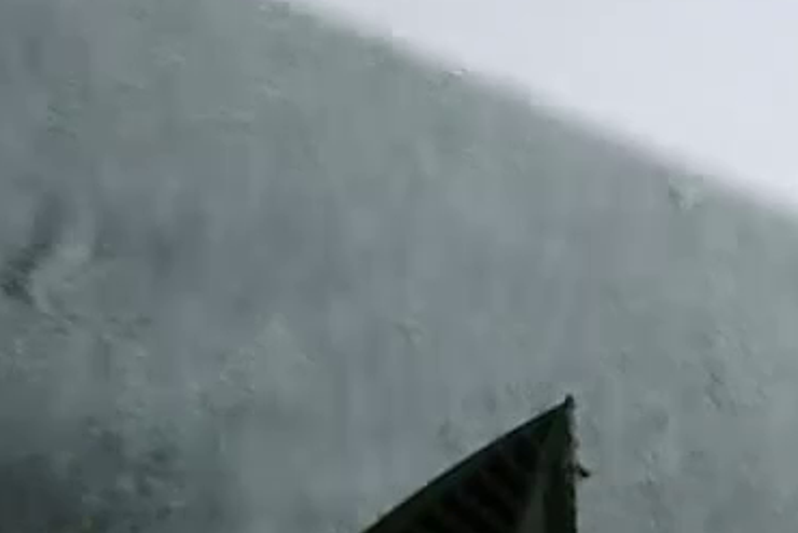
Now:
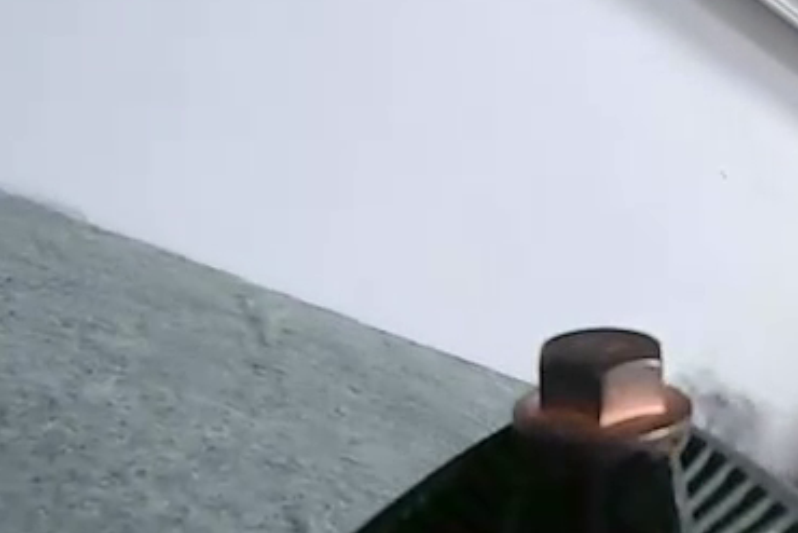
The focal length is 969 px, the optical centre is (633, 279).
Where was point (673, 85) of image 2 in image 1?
out of view
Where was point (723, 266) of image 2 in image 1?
out of view
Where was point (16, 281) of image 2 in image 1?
[487, 154]
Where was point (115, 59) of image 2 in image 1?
out of view
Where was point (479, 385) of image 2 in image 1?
out of view
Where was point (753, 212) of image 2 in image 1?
out of view
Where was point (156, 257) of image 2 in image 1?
[591, 133]
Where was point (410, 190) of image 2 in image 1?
out of view
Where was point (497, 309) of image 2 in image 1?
out of view
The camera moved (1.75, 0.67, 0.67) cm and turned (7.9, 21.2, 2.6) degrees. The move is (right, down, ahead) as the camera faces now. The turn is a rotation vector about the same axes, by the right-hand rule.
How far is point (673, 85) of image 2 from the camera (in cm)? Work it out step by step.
In image 1: out of view, so can't triangulate
Depth ~ 49.0 cm
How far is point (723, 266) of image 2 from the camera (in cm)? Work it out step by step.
In image 1: out of view, so can't triangulate
Depth ~ 55.7 cm
